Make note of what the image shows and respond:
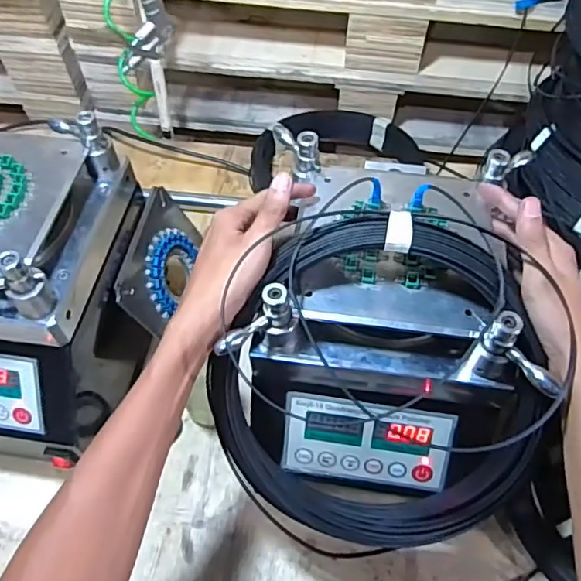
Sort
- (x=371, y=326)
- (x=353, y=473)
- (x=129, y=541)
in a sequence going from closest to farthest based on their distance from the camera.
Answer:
1. (x=129, y=541)
2. (x=371, y=326)
3. (x=353, y=473)

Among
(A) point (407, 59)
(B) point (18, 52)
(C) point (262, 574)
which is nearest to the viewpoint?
(C) point (262, 574)

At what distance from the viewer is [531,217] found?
0.438m

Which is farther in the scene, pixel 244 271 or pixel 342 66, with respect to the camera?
pixel 342 66

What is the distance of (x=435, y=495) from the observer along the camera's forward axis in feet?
1.732

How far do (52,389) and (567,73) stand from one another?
0.692 metres

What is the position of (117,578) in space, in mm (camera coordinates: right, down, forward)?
(-116, 192, 381)

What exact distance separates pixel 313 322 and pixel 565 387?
0.194 meters

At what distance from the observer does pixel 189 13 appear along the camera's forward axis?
101.2cm

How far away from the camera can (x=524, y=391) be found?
1.533ft

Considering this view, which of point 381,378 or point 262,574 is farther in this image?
point 262,574

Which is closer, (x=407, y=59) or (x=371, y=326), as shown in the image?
(x=371, y=326)

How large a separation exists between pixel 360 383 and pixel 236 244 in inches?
7.52

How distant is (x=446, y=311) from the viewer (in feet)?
1.498

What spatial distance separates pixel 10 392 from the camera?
564 millimetres

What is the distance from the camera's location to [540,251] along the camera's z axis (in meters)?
0.433

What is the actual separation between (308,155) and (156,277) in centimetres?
24.4

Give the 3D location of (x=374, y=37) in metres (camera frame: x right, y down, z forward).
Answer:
(0.130, -0.392, 0.876)

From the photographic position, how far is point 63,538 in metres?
0.369

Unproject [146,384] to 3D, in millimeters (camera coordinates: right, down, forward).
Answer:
(-103, 68, 410)

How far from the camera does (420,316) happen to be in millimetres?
457

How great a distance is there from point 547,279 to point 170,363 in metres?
0.287

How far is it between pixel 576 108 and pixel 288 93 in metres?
0.577
